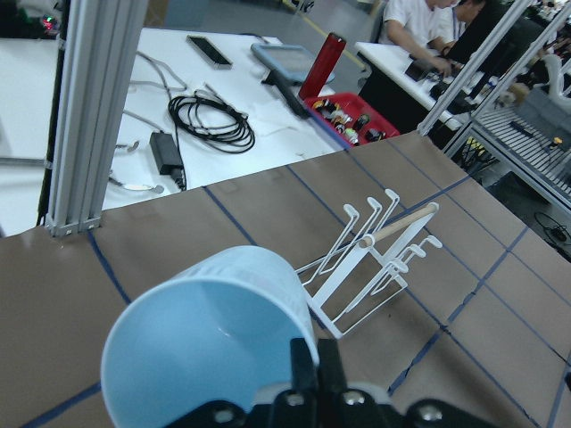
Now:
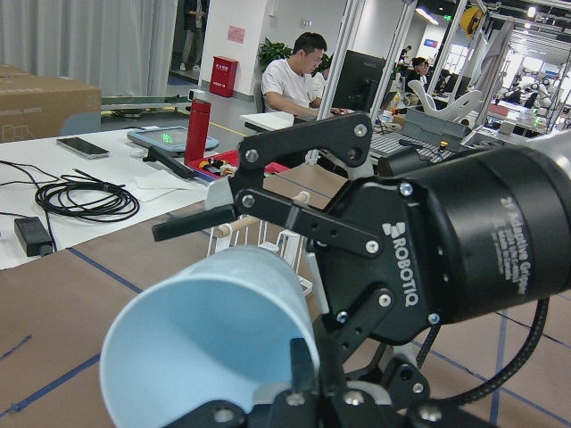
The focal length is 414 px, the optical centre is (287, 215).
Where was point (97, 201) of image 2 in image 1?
[221, 127]
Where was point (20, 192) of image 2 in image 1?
[154, 95]
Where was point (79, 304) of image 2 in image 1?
[213, 253]
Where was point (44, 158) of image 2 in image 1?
[174, 57]
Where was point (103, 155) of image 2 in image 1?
[227, 67]
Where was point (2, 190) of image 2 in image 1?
[139, 90]
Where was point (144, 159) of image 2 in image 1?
[263, 81]
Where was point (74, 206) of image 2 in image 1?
[200, 127]
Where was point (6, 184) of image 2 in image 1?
[143, 83]
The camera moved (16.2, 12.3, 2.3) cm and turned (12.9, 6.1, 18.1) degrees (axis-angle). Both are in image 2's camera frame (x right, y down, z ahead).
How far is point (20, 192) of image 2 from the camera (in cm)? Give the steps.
Match in image 1: (154, 95)
Lens distortion: small
Without the rotation = (154, 95) rotated by (-12.9, -6.1, -18.1) degrees = (91, 241)
Shift in x = 91 - 20 = 71 px
Pixels from centre = 91 - 287 = -196 px
Depth = (focal length * move right - pixels from centre * move ahead) / shift = (414 * 16.2 - (-196) * 2.3) / 71 = (6706.8 - (-450.8)) / 71 = 7157.6 / 71 = 100.8 cm
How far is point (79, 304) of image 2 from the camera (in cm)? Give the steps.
Match in image 1: (213, 253)
Lens distortion: small
Without the rotation = (213, 253) rotated by (-12.9, -6.1, -18.1) degrees = (194, 382)
Shift in x = 194 - 79 = 115 px
Pixels from centre = 194 - 287 = -93 px
Depth = (focal length * move right - pixels from centre * move ahead) / shift = (414 * 16.2 - (-93) * 2.3) / 115 = (6706.8 - (-213.9)) / 115 = 6920.7 / 115 = 60.2 cm
